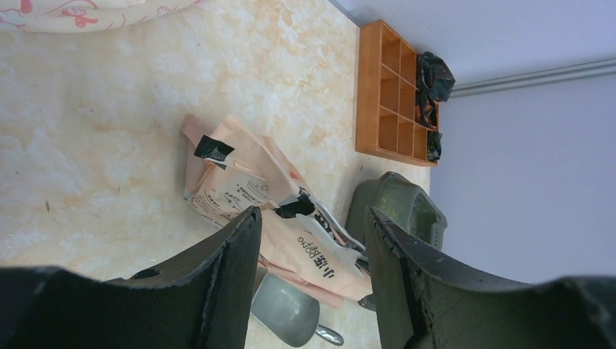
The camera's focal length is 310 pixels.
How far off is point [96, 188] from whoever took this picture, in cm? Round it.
29
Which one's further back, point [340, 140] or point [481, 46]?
point [481, 46]
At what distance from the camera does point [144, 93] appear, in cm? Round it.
32
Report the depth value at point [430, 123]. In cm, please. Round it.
77
